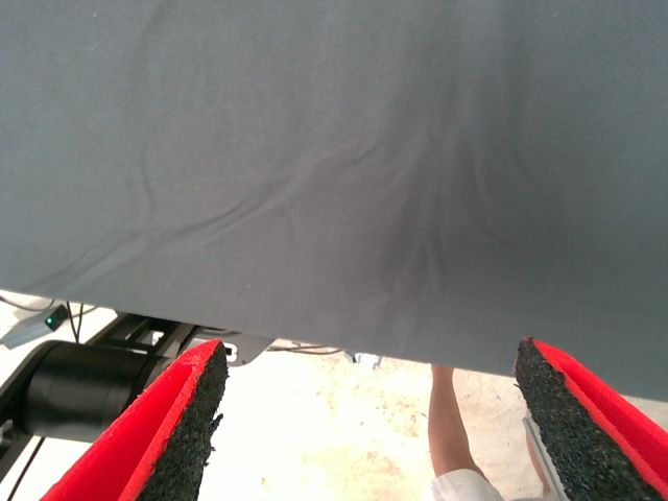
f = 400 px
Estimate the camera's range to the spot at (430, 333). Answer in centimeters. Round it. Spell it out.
twenty-six centimetres
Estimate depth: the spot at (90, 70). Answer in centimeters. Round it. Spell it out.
nineteen centimetres
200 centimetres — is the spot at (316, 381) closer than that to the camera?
yes
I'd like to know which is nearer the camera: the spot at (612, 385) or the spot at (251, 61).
the spot at (251, 61)
